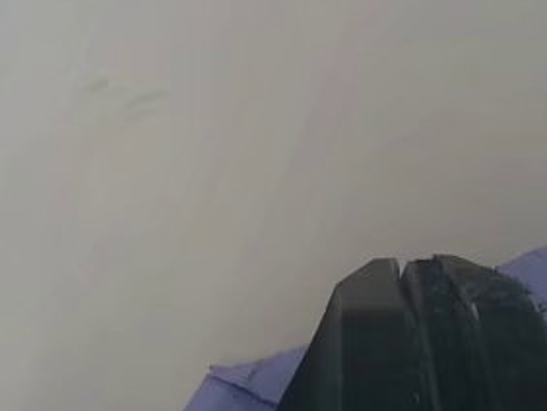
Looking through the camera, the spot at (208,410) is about 9.4 centimetres away.
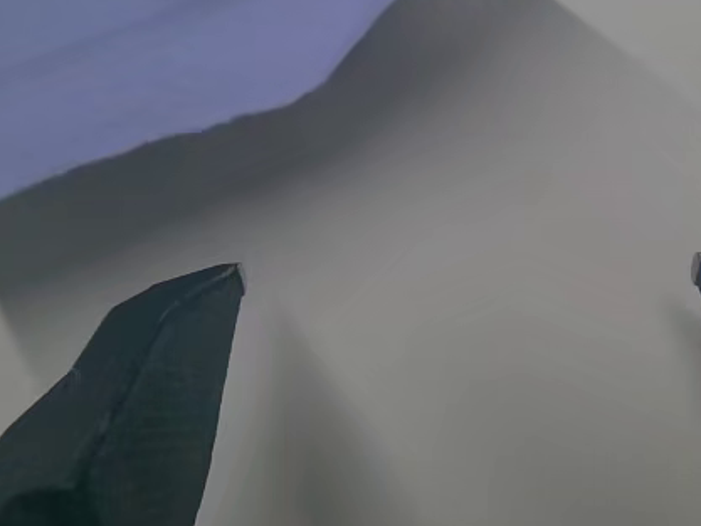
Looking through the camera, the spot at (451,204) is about 12.7 centimetres away.
